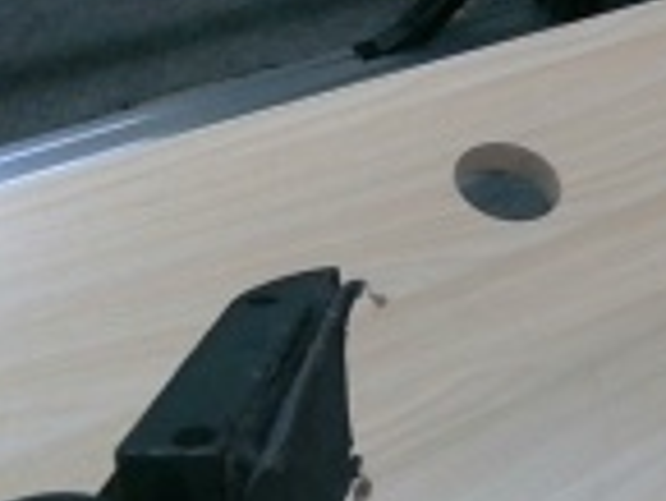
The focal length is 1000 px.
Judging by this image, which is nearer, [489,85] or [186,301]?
[186,301]

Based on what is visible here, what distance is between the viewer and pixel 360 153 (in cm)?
45.0

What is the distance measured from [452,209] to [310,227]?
0.203ft

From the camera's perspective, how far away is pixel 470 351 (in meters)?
0.38

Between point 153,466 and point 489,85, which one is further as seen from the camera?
point 489,85

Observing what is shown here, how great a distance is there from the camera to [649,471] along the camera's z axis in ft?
1.15

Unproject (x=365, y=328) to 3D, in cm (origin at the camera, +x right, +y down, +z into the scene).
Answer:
(1.3, 3.0, 38.7)

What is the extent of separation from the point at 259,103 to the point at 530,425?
1.07 m

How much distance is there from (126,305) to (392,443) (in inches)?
4.41

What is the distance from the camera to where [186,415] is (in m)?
0.08

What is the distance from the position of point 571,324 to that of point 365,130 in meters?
0.13

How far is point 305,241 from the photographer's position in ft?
1.36

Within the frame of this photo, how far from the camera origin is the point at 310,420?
0.09 metres

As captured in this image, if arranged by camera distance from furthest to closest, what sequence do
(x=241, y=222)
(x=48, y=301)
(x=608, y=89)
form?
(x=608, y=89) > (x=241, y=222) > (x=48, y=301)

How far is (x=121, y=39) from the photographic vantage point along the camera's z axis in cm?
146.4

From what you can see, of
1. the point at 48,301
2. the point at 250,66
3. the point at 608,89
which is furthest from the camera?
the point at 250,66

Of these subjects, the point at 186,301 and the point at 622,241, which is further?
the point at 622,241

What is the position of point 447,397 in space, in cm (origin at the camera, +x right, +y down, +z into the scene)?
(4.3, 5.4, 36.9)

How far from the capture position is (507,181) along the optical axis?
46.2cm

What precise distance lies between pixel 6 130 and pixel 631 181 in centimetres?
104.0

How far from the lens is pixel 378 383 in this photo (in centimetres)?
37.1

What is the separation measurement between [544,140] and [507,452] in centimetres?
17.1

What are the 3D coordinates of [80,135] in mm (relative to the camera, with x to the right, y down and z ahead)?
(-303, -141, 1315)
